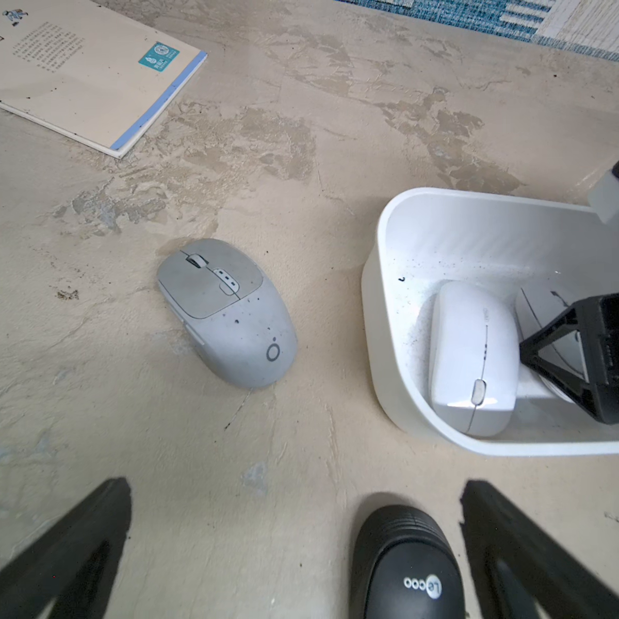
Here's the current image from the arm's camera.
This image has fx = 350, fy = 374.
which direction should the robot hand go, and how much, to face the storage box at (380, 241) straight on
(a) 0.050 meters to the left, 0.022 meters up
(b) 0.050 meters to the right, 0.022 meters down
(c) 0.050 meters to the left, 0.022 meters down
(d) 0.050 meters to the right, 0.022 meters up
(d) 0.050 meters to the right, 0.022 meters up
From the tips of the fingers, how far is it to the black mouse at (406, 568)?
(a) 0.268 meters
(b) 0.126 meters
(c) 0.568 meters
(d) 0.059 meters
(b) 0.126 meters
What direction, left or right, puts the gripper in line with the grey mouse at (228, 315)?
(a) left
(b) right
(a) left
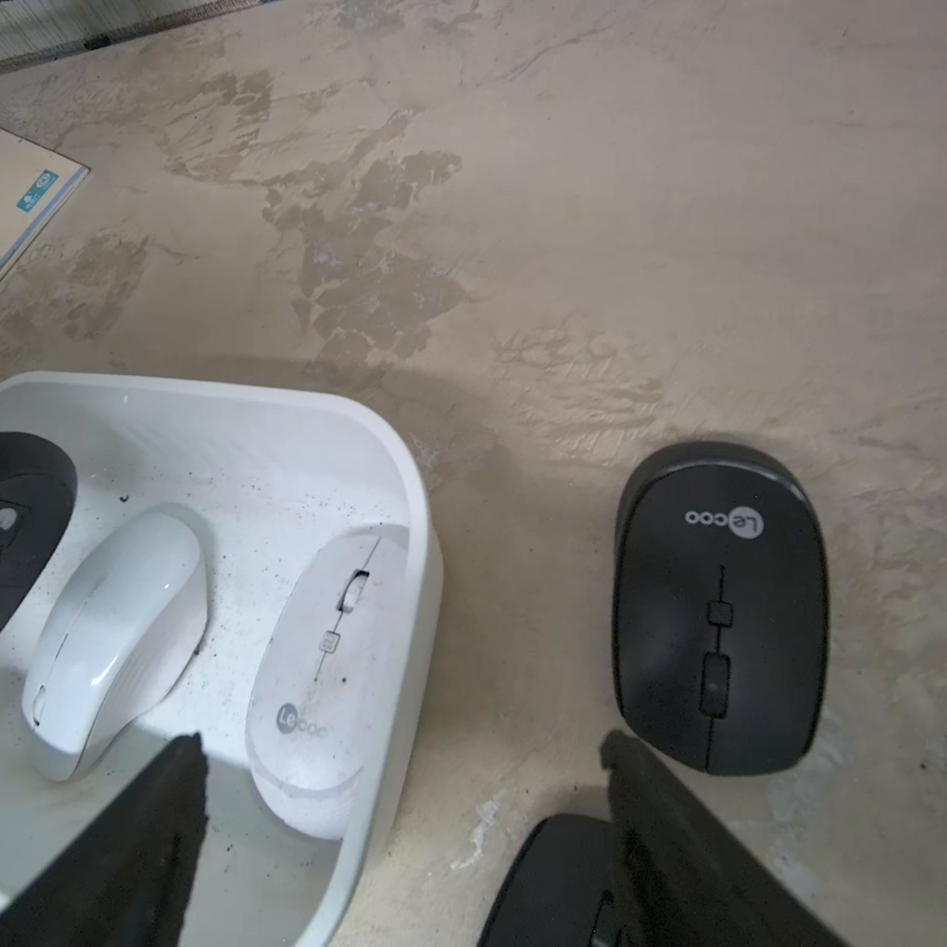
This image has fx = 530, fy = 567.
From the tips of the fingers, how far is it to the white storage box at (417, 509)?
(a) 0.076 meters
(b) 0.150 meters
(a) 0.076 meters
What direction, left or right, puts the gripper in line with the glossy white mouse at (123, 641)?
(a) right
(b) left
(b) left
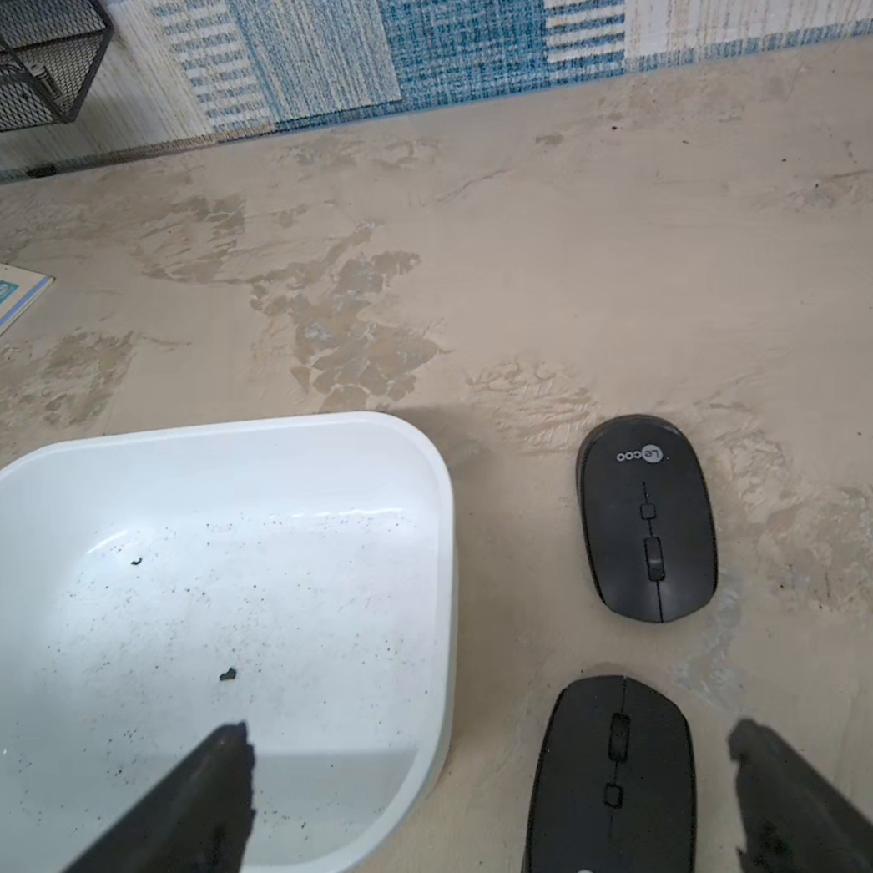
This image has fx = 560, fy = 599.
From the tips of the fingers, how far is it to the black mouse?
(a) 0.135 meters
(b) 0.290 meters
(a) 0.135 meters
